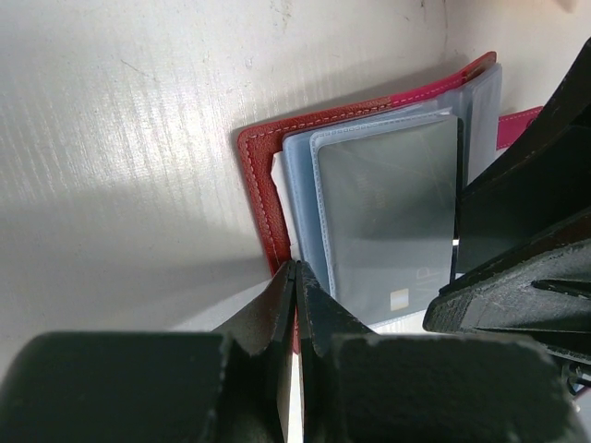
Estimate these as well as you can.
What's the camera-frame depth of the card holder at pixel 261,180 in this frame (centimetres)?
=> 13.3 cm, roughly.
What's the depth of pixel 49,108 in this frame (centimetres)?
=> 9.7 cm, roughly.
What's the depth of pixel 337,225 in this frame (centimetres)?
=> 13.8 cm, roughly.
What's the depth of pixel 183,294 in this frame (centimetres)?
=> 12.9 cm, roughly.
